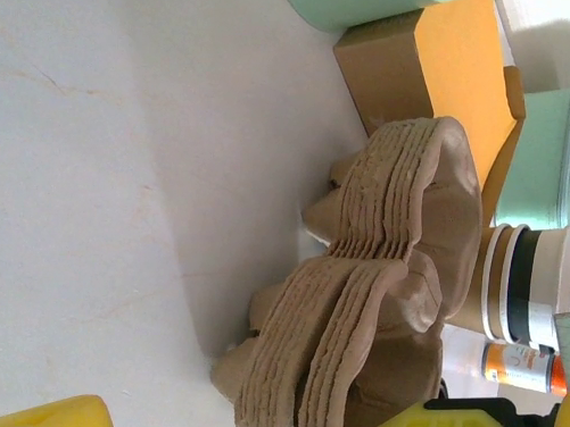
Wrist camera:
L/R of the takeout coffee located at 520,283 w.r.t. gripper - Right.
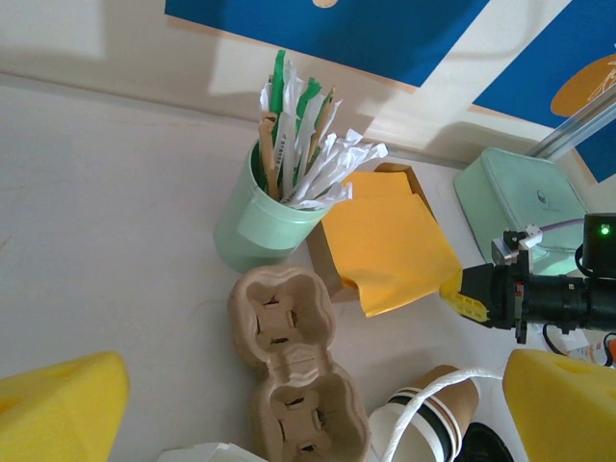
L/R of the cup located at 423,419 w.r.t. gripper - Right.
